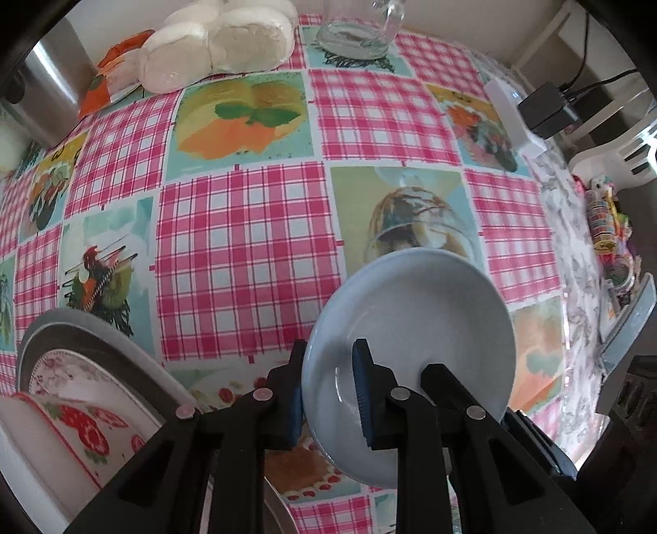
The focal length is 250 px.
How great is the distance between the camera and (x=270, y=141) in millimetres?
159

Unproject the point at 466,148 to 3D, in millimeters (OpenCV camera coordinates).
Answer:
(130, -125, 185)

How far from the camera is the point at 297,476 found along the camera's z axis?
0.436ft

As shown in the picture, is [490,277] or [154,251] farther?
[490,277]

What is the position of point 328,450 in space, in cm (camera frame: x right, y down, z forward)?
(0.1, 7.6, 9.6)

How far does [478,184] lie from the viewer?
182 mm

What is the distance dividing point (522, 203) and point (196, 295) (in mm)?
296

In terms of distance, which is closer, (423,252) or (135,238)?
(423,252)

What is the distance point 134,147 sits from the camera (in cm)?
14.5

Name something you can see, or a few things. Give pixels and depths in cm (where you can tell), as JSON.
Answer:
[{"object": "white power strip", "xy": [513, 119], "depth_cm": 18.7}, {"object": "pale blue bowl", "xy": [415, 328], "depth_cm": 13.0}, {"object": "strawberry-patterned dish", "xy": [74, 427]}, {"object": "grey plate", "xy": [82, 328]}, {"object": "floral plate", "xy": [69, 369]}, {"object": "glass mug", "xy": [357, 29]}]

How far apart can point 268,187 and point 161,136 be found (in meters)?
0.11

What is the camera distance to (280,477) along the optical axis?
0.431ft

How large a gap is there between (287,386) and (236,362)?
6.7 cm

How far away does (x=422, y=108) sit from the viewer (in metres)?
0.18

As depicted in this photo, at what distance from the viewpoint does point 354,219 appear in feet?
0.53

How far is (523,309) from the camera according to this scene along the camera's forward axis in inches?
6.81

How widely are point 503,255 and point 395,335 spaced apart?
133 mm
